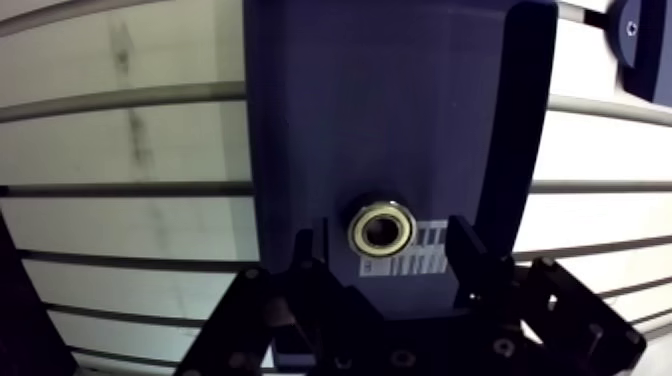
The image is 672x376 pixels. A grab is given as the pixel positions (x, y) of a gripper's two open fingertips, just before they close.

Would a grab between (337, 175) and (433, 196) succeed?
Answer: No

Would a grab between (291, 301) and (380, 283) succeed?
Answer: No

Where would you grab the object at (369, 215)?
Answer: [[327, 239], [424, 210]]

